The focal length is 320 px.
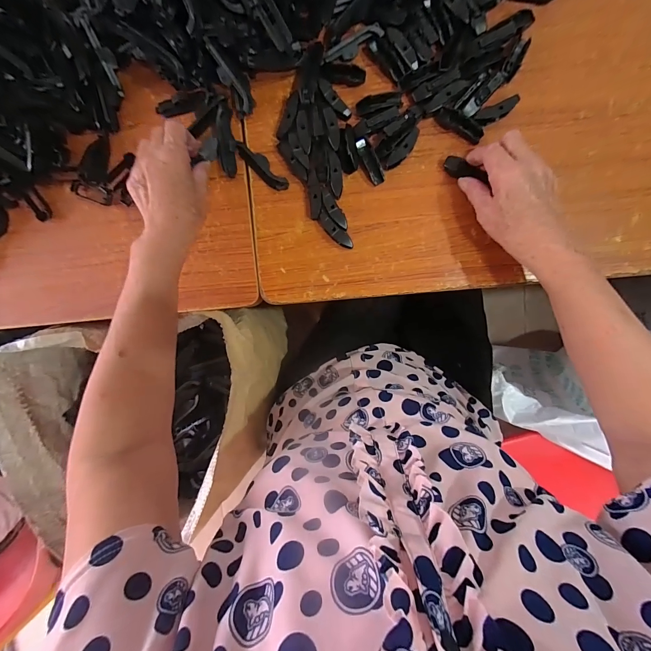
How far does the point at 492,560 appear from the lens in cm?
19.1

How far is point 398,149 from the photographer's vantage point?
0.354m

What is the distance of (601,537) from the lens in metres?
0.220

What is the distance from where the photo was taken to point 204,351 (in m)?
0.476

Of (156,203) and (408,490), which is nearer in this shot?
(408,490)

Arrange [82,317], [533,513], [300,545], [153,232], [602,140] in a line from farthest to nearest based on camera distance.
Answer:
[82,317], [602,140], [153,232], [533,513], [300,545]

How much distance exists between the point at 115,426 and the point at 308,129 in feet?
1.178

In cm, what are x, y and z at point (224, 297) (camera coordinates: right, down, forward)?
(-12.6, -3.5, 39.6)

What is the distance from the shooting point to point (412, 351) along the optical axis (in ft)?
1.572

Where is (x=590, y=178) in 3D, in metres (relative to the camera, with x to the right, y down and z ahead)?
(0.298, -0.165, 0.356)

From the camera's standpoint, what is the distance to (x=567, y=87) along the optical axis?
349mm

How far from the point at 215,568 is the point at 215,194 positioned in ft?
1.226

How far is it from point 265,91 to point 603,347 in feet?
1.458

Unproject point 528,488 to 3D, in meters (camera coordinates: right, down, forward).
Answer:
(0.179, 0.143, 0.278)

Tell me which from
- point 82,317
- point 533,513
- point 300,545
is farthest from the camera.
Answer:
point 82,317

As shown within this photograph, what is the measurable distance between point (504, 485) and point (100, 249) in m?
0.517

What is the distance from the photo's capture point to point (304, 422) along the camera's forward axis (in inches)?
15.09

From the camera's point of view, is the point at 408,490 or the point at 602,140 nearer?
the point at 408,490

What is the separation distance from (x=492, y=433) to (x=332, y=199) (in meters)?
0.387

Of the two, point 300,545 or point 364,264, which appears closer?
point 300,545

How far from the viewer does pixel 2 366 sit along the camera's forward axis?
393 mm

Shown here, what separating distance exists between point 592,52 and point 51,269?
694 mm

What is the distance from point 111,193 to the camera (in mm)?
388
